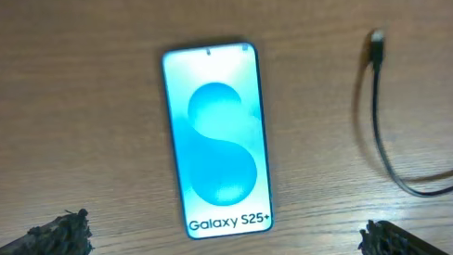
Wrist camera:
the phone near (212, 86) offset from the jaw tips along pointing direction - 15.9 cm
the phone left-right offset from the jaws - Left by 1.6 cm
